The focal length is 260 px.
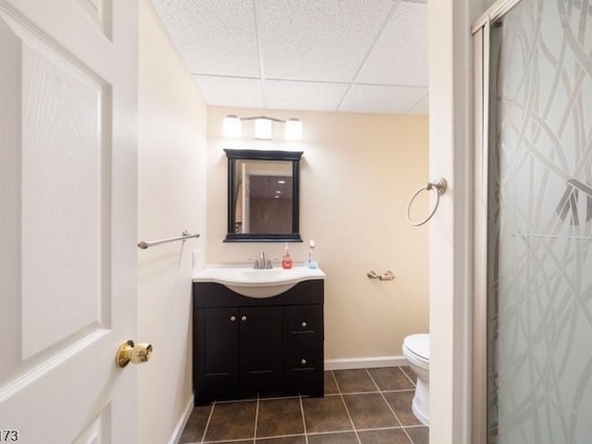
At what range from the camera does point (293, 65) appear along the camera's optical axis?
163cm

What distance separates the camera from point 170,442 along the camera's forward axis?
4.68ft

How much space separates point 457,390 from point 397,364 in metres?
1.70

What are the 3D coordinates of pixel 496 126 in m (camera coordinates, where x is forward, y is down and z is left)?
(0.82, -0.30, -0.63)

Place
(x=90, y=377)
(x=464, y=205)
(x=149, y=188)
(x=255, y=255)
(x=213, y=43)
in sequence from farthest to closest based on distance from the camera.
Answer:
(x=255, y=255), (x=213, y=43), (x=149, y=188), (x=464, y=205), (x=90, y=377)

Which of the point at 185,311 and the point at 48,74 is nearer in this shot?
the point at 48,74

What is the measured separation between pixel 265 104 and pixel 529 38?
70.4 inches

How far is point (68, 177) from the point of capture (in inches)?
20.3

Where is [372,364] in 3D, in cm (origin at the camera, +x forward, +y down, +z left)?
(235, 127, -68)

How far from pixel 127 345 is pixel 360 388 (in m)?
1.93

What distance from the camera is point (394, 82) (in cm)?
185

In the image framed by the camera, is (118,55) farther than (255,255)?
No

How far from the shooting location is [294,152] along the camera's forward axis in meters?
2.25

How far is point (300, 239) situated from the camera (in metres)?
2.29

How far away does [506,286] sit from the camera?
0.79 meters

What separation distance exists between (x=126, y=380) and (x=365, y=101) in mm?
2258

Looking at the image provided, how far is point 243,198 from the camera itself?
2.27 meters

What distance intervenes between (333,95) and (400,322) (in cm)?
204

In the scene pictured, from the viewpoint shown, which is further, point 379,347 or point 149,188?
point 379,347

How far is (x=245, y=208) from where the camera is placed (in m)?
2.27

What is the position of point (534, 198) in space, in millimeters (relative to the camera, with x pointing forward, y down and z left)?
(707, -64, -642)

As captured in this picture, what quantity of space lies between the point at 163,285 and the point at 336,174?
1622 millimetres

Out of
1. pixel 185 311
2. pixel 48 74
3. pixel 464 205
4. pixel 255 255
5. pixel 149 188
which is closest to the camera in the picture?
pixel 48 74
